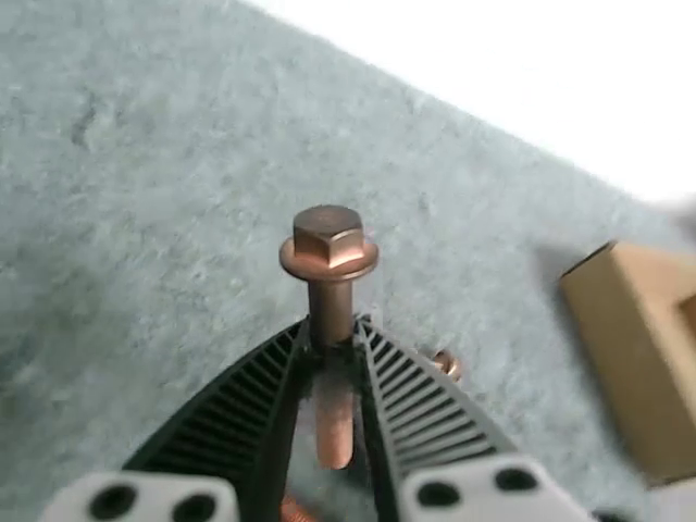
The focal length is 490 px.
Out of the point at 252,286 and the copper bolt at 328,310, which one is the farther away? the point at 252,286
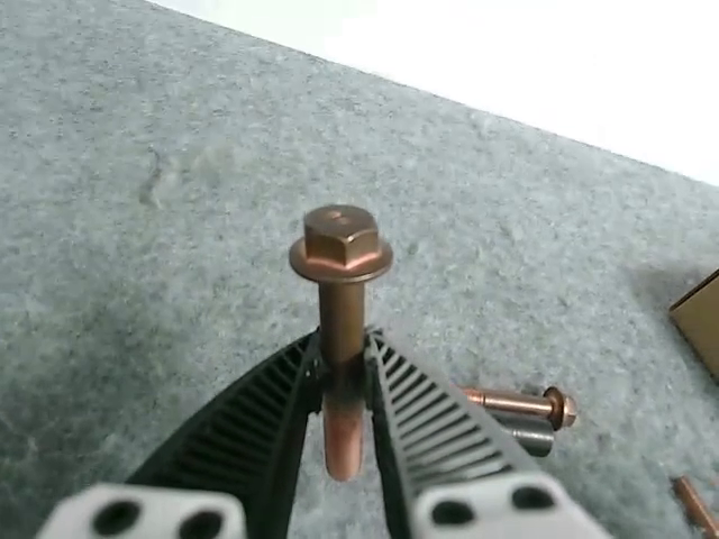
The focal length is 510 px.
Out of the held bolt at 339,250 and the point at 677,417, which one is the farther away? the point at 677,417
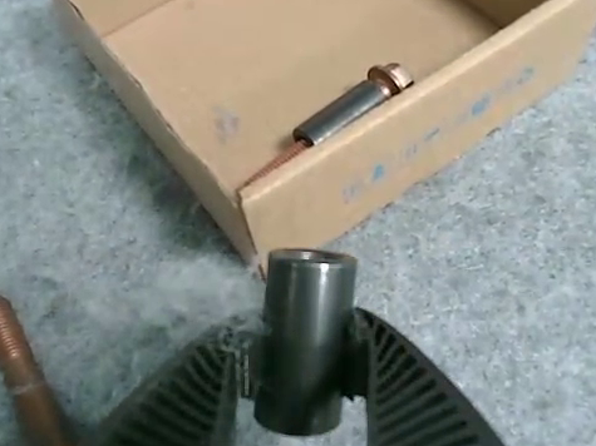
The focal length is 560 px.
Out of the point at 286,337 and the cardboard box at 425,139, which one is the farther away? the cardboard box at 425,139
